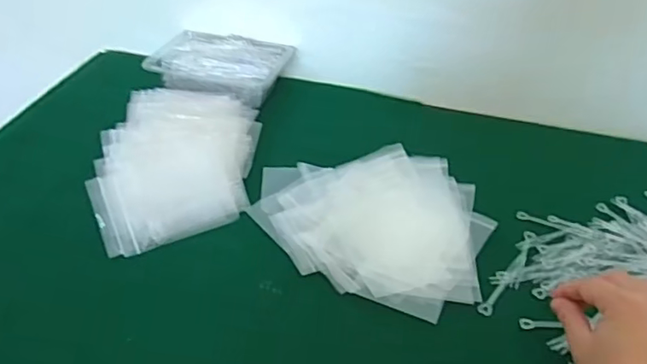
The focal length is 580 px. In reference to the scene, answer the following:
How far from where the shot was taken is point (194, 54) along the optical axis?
780 millimetres

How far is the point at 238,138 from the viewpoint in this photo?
0.662 metres

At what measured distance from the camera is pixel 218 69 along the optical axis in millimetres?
759

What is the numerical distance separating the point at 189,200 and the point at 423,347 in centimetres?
27.1

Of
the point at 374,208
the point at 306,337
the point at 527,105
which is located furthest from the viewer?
the point at 527,105

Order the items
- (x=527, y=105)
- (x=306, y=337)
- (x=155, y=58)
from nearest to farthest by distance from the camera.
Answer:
1. (x=306, y=337)
2. (x=155, y=58)
3. (x=527, y=105)

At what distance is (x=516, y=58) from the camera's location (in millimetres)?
934

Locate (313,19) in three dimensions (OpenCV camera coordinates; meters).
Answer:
(-0.017, -0.279, 0.993)

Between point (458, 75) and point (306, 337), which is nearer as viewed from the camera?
point (306, 337)

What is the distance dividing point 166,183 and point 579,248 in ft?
1.389

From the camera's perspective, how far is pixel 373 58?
39.69 inches

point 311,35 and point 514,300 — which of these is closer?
point 514,300

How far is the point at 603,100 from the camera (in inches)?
34.45

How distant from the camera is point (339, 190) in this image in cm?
62.9

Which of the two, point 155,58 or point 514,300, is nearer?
point 514,300

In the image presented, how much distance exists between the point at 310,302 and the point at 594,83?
606 millimetres

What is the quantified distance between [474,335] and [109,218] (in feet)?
1.178

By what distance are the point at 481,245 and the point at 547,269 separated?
0.065 m

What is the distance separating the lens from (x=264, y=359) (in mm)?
513

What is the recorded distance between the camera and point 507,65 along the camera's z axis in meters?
0.944

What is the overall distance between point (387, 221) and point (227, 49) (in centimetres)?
35.7

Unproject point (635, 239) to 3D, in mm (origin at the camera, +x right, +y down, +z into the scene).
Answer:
(319, 59, 593)

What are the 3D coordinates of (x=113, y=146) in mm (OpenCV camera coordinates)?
(-221, -37, 611)
